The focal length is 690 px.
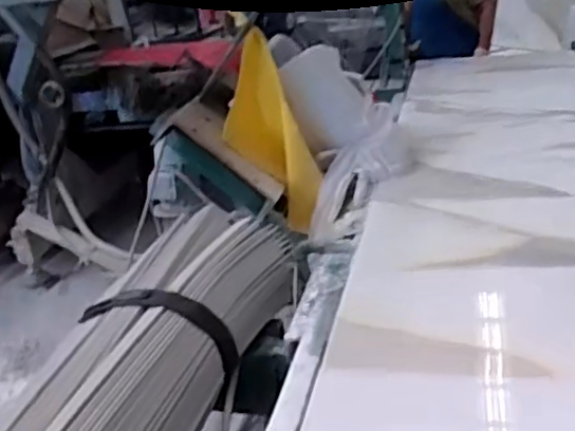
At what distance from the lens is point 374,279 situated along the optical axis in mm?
1080

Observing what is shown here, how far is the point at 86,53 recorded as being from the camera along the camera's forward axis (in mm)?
2712

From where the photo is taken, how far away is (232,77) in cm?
151.9

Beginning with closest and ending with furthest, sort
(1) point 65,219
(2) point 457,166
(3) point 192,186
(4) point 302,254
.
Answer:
(4) point 302,254, (2) point 457,166, (3) point 192,186, (1) point 65,219

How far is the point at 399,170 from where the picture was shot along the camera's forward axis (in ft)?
4.834

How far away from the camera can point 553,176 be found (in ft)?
5.136

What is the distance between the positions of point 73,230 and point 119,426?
5.117ft

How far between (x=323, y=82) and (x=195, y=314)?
0.670 meters

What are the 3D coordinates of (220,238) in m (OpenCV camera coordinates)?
(-0.123, 0.042, 1.272)

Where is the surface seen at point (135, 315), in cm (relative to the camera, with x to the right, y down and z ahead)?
(-24.3, 16.0, 110.8)

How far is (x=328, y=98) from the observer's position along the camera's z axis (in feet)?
5.025

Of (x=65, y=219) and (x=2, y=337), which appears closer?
(x=2, y=337)

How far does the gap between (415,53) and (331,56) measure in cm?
115.3

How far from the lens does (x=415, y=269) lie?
109.1 centimetres

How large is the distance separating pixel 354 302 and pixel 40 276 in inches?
67.82

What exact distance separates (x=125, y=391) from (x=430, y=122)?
113.7 centimetres

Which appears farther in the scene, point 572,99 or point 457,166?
point 572,99

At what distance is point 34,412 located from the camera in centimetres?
96.8

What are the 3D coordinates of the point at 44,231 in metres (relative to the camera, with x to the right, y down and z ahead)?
(-0.833, 0.056, 2.380)

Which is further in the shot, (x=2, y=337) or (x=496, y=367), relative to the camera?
(x=2, y=337)

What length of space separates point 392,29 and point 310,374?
5.297 feet

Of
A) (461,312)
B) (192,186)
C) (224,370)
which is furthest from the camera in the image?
(192,186)

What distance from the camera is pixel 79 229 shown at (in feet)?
7.906
